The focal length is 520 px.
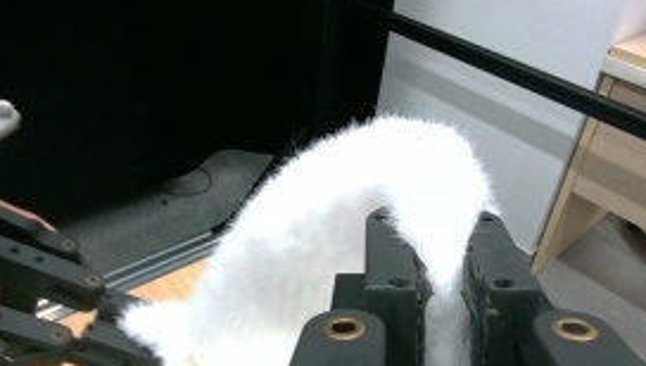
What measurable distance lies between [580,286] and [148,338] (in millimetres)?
1570

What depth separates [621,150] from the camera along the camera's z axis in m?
1.253

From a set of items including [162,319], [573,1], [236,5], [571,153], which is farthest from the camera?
[236,5]

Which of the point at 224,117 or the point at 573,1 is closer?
the point at 573,1

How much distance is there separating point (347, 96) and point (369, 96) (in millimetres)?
108

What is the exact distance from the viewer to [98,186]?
1669 mm

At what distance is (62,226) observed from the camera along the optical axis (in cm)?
167.0

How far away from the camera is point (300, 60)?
6.329 feet

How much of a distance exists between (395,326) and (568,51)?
135.4 cm

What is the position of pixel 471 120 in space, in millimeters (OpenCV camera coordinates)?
(457, -193, 1556)

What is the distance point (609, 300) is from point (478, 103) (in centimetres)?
72.2

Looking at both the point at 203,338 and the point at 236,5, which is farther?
the point at 236,5

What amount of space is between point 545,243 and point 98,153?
4.451 feet

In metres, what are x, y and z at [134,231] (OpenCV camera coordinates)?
(-0.578, 0.154, 1.674)

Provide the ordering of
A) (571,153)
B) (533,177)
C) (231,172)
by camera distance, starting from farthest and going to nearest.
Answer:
1. (231,172)
2. (533,177)
3. (571,153)

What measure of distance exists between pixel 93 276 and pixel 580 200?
154.2cm

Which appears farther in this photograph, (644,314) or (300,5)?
(300,5)

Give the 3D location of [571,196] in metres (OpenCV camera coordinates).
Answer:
(0.717, 0.036, 1.416)

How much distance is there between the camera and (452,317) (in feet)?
0.285

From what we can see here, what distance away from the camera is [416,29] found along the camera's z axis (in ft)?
4.114

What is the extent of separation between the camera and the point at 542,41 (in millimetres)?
1287

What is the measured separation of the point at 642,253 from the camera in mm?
1657

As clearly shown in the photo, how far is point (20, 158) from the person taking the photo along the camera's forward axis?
146.7cm
